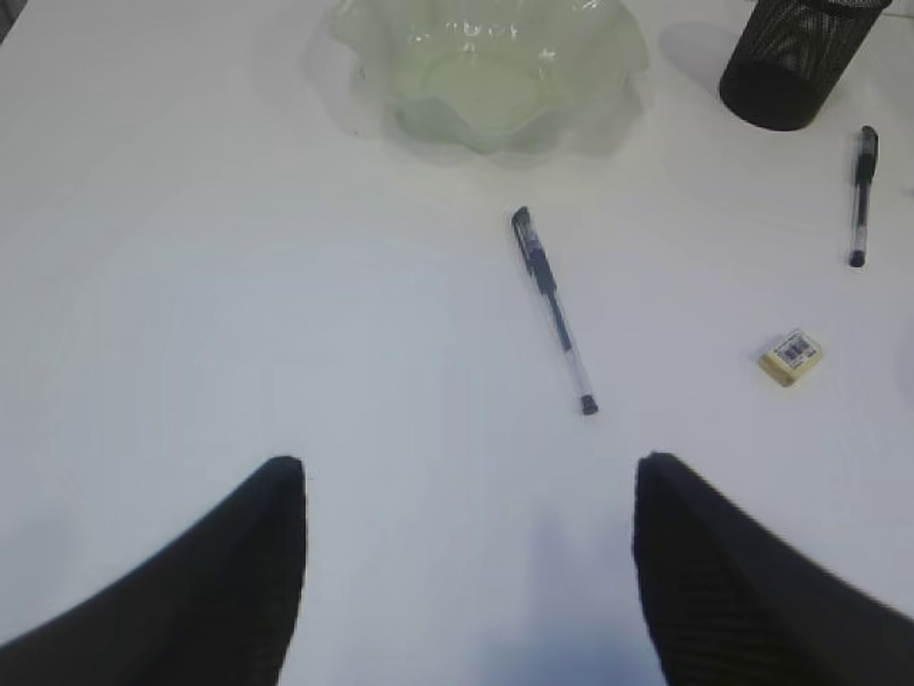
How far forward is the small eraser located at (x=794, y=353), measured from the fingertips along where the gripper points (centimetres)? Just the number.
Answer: 27.7
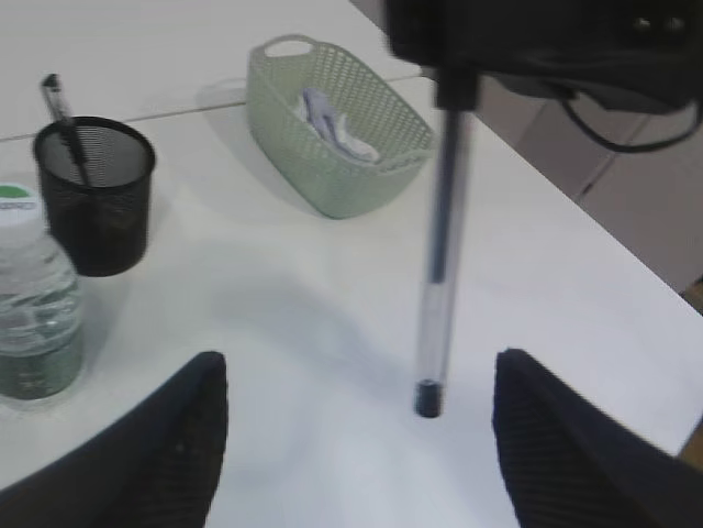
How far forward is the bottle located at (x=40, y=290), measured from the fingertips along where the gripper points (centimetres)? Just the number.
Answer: 16.2
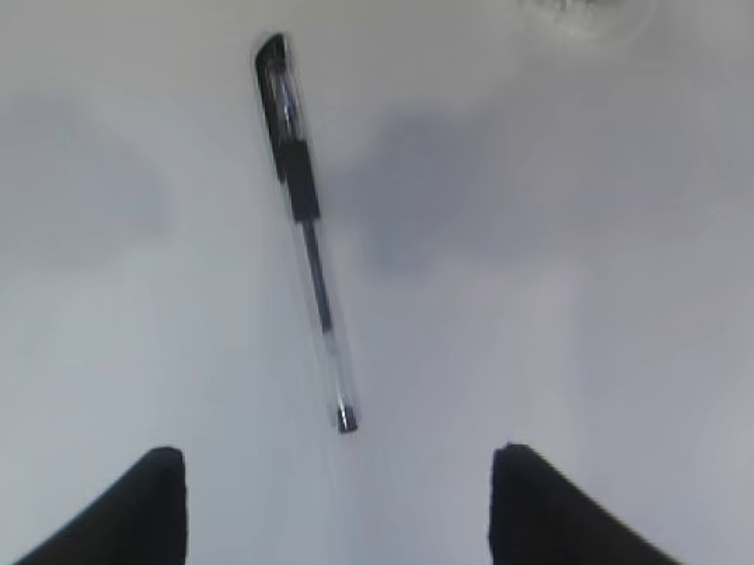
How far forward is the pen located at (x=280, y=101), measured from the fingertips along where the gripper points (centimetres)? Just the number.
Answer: 17.3
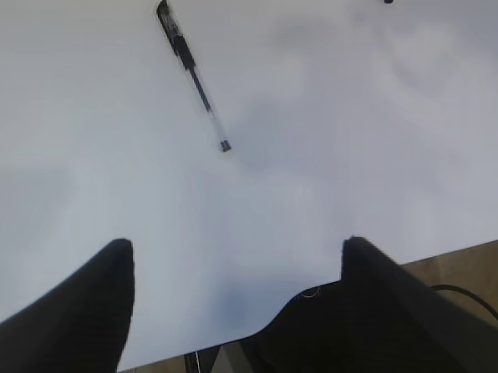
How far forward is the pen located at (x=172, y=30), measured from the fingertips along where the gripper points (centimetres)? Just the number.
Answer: 29.1
